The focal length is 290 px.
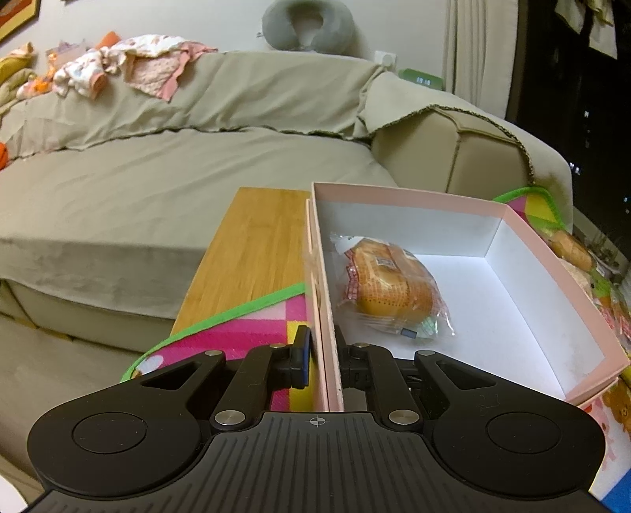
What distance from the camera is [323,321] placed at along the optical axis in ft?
0.394

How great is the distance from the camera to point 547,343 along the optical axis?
17.6 cm

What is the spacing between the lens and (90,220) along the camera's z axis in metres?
0.435

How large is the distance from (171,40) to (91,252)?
0.776 meters

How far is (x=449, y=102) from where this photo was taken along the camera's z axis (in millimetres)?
432

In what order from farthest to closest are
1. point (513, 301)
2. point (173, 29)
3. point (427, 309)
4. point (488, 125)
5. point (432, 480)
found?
1. point (173, 29)
2. point (488, 125)
3. point (513, 301)
4. point (427, 309)
5. point (432, 480)

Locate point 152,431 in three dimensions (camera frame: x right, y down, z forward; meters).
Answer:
(-0.036, 0.037, 0.049)

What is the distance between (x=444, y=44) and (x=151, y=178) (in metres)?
1.040

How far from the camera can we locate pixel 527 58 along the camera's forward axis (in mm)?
507

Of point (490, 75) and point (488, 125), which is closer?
point (488, 125)

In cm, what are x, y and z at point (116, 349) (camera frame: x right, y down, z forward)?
(-50.4, 22.5, 59.7)

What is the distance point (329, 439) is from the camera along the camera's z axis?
53mm

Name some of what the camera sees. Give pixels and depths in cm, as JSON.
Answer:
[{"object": "open pink box", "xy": [402, 193], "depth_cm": 22.8}, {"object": "beige sofa", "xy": [158, 178], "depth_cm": 53.5}]

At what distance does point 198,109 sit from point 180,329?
0.888 meters

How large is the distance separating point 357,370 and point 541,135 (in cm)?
97.4

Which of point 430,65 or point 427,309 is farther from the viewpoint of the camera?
point 430,65

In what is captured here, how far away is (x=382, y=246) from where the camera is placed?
0.708 ft

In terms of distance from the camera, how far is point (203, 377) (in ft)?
0.249
